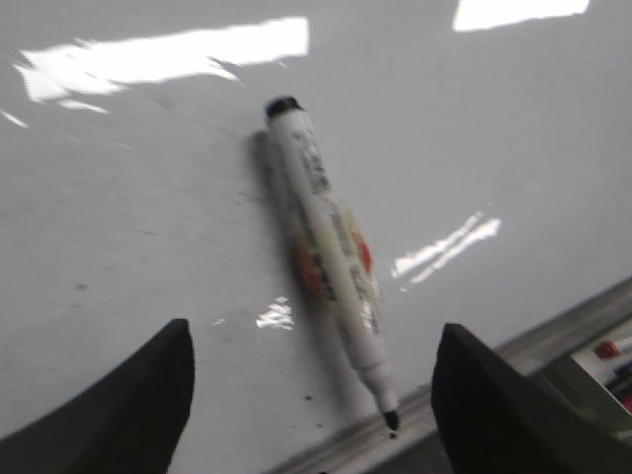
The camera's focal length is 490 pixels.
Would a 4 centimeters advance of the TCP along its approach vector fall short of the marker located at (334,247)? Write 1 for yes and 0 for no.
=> 1
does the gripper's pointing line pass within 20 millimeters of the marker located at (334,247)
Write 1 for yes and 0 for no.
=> 1
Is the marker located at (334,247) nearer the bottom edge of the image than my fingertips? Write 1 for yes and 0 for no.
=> 0
